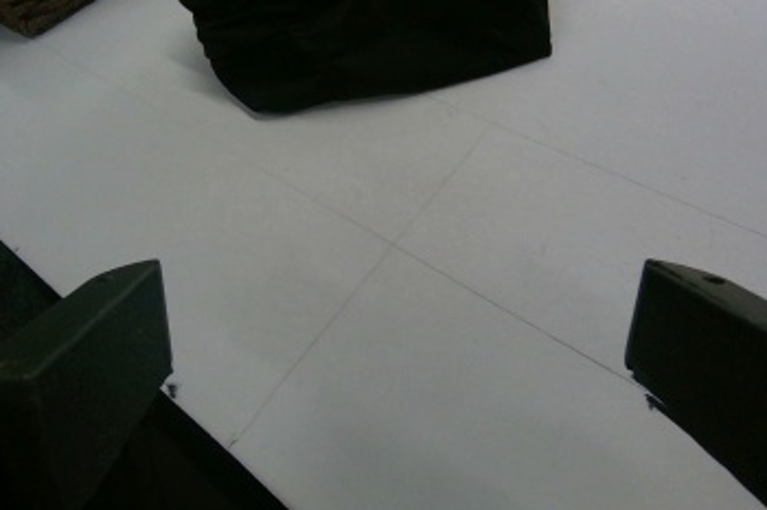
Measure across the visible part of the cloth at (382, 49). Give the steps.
True size ≈ 19.9 cm
Edges: (204, 49), (551, 49)
Size in pixels = 551 - 204 = 347 px
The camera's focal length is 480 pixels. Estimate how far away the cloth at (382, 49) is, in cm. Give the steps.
Distance from the camera = focal length · true size / size in pixels = 480 · 19.9 / 347 = 27.5 cm
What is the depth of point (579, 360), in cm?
18.5
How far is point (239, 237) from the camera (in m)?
0.23
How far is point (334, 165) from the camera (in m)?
0.25
